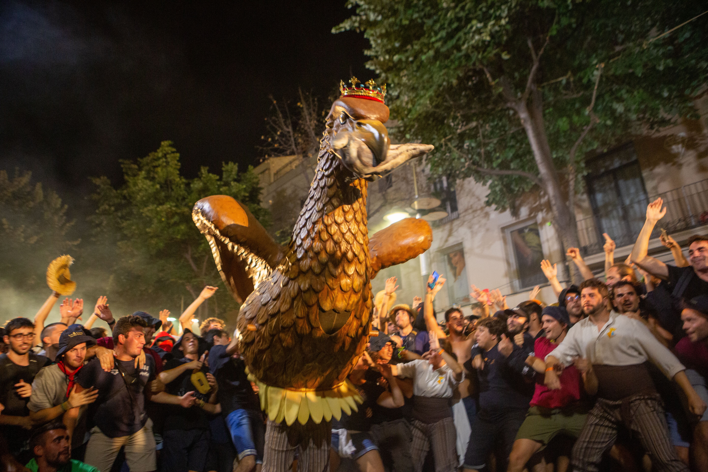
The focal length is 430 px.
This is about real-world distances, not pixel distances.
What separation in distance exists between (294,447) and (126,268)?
45.2 ft

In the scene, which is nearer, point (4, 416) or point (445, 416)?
point (4, 416)

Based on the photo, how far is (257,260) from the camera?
228 cm

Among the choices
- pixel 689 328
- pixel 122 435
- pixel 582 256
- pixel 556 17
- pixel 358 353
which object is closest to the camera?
pixel 358 353

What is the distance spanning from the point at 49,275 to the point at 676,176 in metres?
11.8

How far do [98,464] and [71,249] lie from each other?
1233 cm

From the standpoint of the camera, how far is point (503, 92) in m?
8.58

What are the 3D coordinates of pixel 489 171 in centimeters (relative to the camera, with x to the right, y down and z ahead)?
(296, -142, 941)

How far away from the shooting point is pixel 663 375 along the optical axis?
316 cm

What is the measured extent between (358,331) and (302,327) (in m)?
0.26

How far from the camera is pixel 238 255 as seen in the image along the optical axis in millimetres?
2334

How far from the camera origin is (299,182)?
16812 mm

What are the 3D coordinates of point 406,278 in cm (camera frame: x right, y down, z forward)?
(175, 139, 1422)

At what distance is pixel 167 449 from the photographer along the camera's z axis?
3883mm

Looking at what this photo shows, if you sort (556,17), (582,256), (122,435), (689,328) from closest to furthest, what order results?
1. (689,328)
2. (122,435)
3. (556,17)
4. (582,256)

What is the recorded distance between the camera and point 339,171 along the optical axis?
6.12 feet

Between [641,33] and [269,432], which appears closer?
[269,432]

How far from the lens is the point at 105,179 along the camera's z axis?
51.4ft

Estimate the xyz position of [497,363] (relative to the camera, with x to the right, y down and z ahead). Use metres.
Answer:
(1.28, 1.13, 3.83)

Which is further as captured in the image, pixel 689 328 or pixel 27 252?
pixel 27 252

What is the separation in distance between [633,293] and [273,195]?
16.4 m

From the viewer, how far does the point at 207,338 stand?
4.96m

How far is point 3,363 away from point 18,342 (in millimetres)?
180
